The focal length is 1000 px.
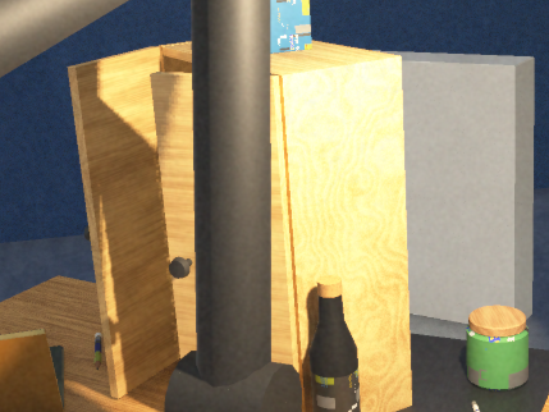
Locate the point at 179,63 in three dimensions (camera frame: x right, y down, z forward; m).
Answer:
(-0.136, -0.205, 1.455)

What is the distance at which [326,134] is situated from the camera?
3.929 ft

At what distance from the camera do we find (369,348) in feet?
4.29

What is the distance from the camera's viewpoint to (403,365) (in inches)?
52.90

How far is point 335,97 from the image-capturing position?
1192 millimetres

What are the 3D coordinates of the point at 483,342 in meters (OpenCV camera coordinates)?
(0.287, 0.188, 1.367)

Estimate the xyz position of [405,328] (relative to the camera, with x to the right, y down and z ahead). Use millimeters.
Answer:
(174, 163, 1330)

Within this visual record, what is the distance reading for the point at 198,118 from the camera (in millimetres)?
1040

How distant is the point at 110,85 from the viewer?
1.36 meters

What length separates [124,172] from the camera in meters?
1.41

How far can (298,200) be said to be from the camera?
1199mm

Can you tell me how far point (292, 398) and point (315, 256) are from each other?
19.3cm

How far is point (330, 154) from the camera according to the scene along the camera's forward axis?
1207 millimetres
